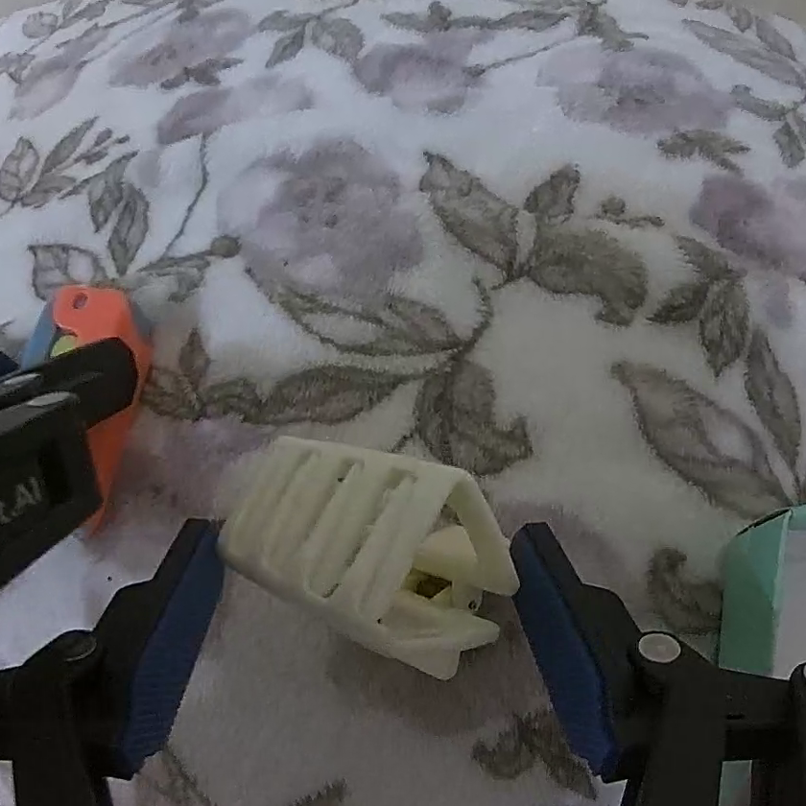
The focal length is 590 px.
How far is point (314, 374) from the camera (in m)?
0.16
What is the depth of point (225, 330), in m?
0.17
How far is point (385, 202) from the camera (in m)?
0.18
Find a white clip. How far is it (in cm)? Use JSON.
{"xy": [384, 545], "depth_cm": 9.5}
